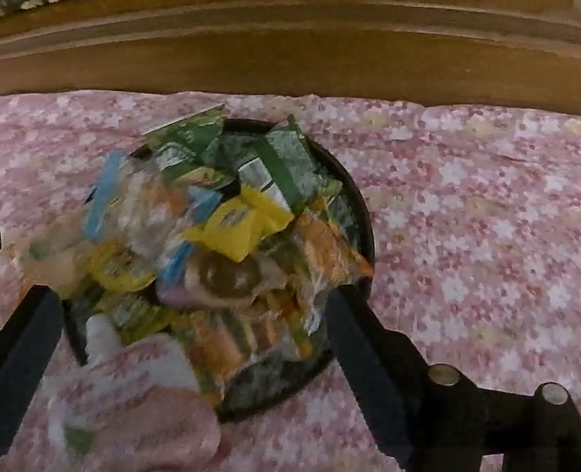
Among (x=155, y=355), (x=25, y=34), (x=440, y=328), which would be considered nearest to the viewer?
(x=155, y=355)

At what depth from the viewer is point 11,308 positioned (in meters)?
0.229

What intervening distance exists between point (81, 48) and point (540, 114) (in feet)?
0.969

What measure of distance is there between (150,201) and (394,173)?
0.428 ft

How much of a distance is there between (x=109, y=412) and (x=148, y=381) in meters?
0.022

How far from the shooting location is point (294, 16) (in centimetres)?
20.1

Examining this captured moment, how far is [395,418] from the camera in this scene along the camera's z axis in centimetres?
8.1

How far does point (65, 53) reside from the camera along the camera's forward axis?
24.4 centimetres

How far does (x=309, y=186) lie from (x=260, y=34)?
8.9 cm

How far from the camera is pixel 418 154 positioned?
0.724 feet

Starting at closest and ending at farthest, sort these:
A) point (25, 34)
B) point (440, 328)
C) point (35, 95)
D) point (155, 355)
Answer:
point (155, 355) < point (440, 328) < point (25, 34) < point (35, 95)

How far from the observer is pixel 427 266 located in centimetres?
20.7

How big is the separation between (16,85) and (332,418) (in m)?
0.347

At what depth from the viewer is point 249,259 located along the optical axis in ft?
0.642

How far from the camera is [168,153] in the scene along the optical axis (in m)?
0.212

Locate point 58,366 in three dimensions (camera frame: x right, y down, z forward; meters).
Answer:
(-0.128, 0.081, 0.208)

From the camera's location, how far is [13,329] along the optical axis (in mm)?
82

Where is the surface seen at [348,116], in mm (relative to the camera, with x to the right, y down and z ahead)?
(34, -66, 231)

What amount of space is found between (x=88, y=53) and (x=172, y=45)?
0.071 m

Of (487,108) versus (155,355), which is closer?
(155,355)

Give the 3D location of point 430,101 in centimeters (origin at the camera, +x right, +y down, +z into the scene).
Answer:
(8.4, -7.3, 22.5)

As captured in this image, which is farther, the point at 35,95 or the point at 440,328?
the point at 35,95

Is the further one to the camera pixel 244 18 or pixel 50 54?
pixel 50 54
